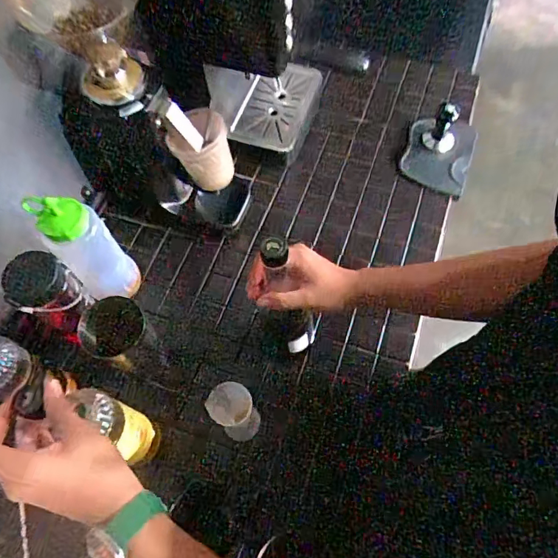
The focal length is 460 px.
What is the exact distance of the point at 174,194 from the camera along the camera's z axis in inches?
30.39

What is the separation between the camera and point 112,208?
0.773 meters

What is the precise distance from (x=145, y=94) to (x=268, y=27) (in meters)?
0.201

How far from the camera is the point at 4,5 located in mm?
509

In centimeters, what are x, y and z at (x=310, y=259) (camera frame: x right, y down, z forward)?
(3.8, -2.3, 55.1)

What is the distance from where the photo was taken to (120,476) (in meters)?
0.392

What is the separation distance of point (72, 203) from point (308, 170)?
456 millimetres

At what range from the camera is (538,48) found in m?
2.277

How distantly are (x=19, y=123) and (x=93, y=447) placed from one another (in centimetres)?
47.5

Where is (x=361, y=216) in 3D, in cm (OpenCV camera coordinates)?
(15.1, -11.5, 84.2)

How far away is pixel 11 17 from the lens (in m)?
0.524

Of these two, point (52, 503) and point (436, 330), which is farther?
point (436, 330)

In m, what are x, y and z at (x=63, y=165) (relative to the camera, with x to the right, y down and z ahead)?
(-0.330, -0.173, 0.703)

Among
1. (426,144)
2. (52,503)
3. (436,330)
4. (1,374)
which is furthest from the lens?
(426,144)

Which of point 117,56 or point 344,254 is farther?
point 344,254

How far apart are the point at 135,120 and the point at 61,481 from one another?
474 millimetres

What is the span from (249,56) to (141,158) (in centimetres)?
23.2

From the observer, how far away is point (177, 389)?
68.0cm

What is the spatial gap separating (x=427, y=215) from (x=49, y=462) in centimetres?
71.1

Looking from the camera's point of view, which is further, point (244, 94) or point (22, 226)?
point (244, 94)

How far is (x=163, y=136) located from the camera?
2.180 ft

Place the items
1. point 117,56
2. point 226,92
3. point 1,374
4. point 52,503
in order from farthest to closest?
point 226,92, point 117,56, point 1,374, point 52,503

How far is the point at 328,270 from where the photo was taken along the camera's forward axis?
1.822 feet
